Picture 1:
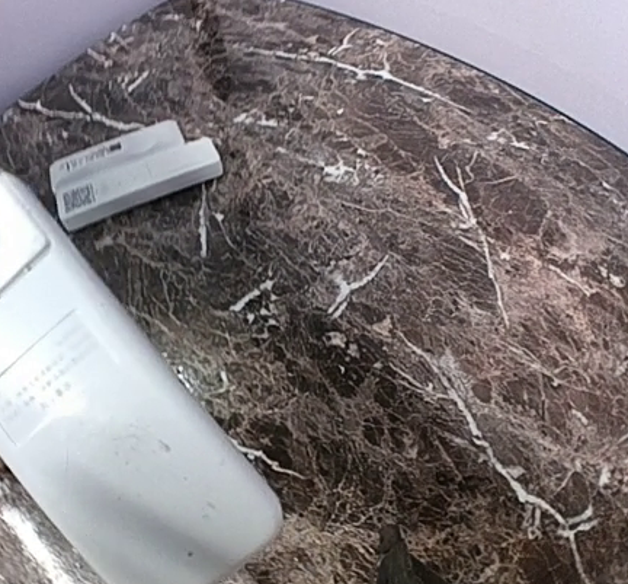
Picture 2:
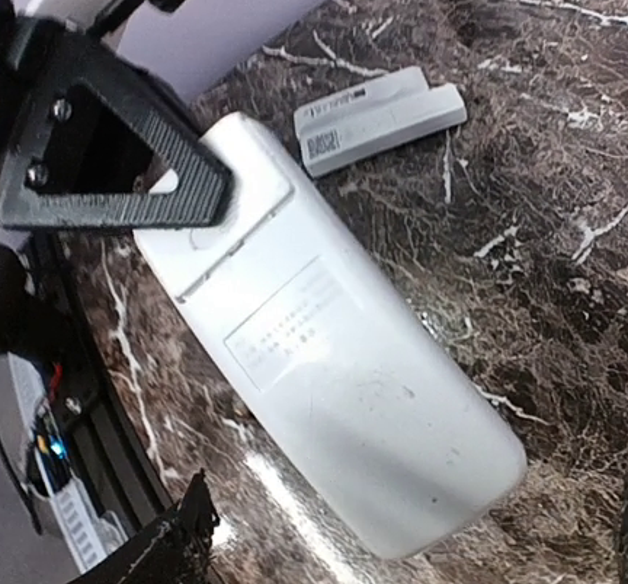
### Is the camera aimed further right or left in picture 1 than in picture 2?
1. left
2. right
2

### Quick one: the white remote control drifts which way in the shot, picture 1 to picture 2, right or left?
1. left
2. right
2

